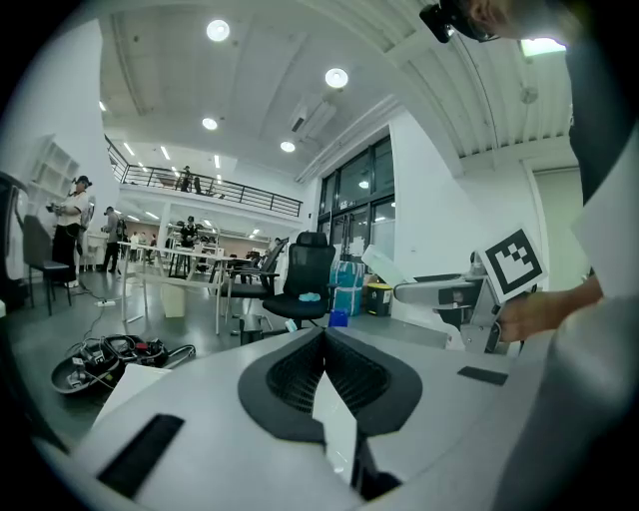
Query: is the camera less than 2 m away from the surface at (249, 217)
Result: no
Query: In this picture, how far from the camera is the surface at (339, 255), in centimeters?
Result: Depth: 440.1 cm.
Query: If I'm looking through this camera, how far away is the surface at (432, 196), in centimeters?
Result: Roughly 207.6 cm from the viewpoint.
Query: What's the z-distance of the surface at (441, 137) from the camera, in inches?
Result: Roughly 44.4 in.
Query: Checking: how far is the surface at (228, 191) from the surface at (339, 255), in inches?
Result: It comes to 183.0 in.
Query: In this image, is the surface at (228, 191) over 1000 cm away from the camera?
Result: no
